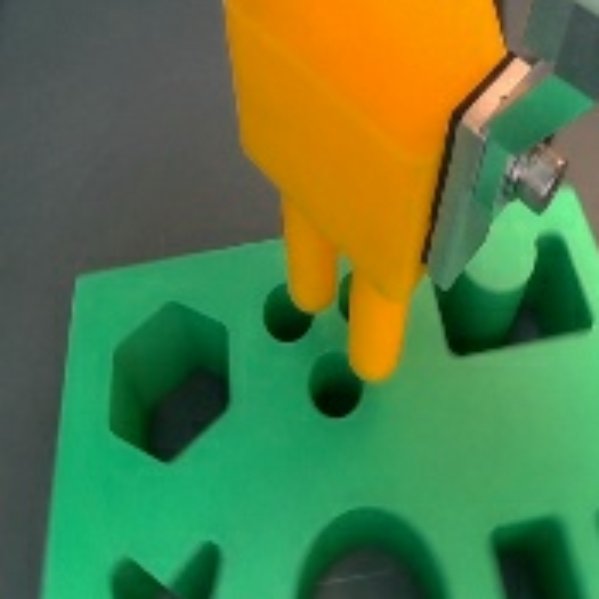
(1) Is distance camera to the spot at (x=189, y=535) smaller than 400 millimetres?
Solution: yes
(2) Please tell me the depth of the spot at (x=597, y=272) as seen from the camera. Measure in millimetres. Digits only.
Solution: 223
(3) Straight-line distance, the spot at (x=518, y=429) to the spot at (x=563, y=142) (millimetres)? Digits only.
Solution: 175
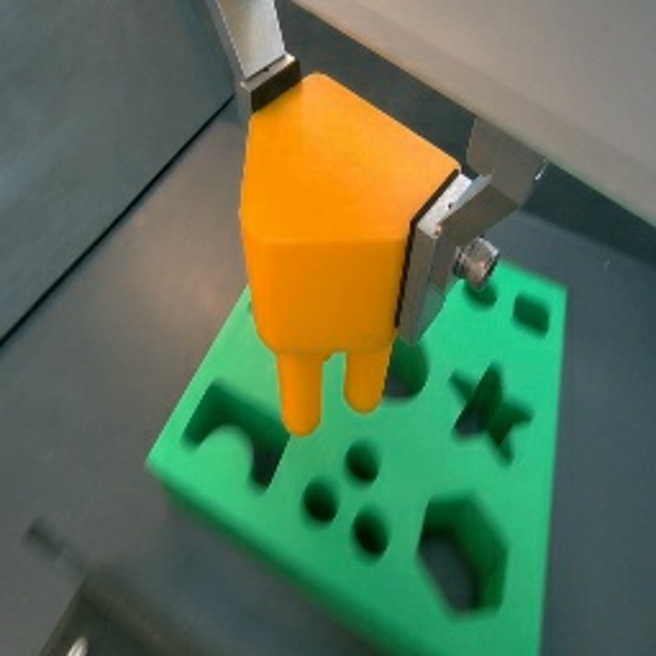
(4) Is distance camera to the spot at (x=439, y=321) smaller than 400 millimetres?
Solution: yes
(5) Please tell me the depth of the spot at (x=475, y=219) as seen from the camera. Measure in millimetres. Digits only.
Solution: 98
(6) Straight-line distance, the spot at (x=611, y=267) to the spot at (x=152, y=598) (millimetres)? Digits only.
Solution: 465
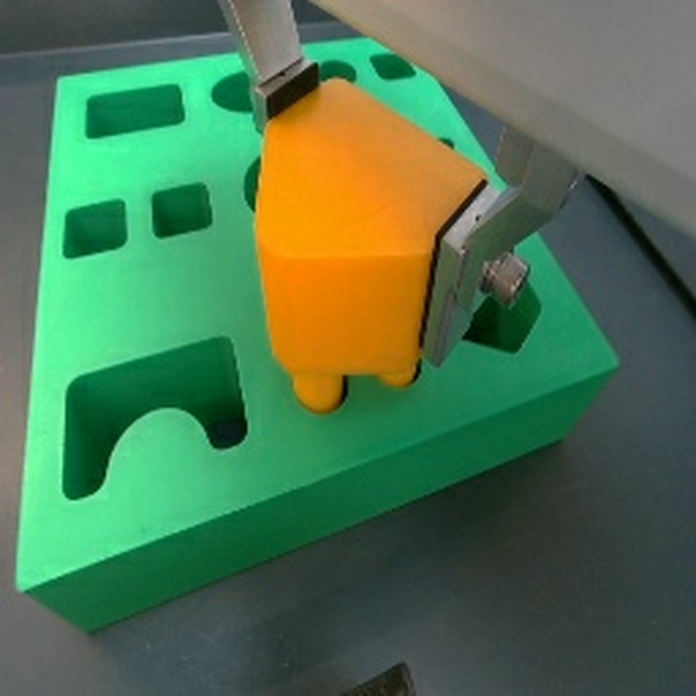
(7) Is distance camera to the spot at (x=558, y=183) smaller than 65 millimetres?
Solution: no
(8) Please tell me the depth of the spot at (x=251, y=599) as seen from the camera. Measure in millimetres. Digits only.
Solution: 173
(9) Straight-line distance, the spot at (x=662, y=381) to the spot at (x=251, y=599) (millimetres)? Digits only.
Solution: 238
